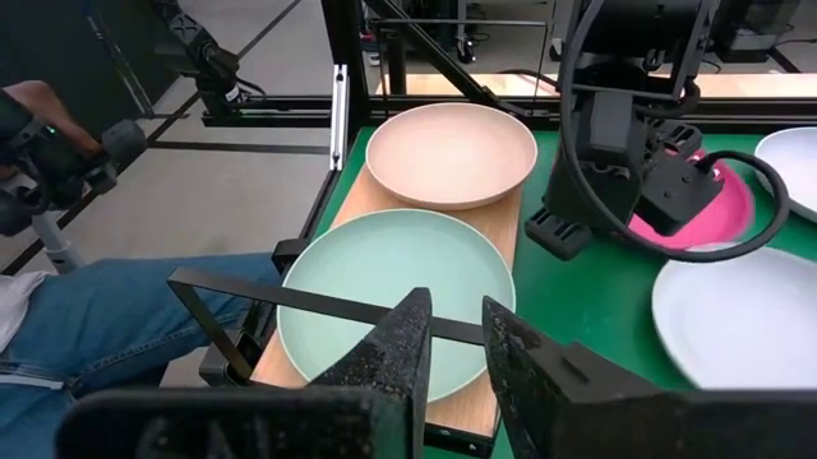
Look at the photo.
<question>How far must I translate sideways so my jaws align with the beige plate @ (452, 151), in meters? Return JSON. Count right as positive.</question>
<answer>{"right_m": 0.040}</answer>
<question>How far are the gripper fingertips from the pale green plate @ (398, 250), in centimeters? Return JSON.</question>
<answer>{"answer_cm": 29.6}</answer>
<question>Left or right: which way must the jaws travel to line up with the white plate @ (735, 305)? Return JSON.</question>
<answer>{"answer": "right"}</answer>
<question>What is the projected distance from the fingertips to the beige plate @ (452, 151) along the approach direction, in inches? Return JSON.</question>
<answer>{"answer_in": 16.8}</answer>
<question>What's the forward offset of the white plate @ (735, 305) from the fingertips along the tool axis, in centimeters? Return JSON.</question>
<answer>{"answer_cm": 23.7}</answer>
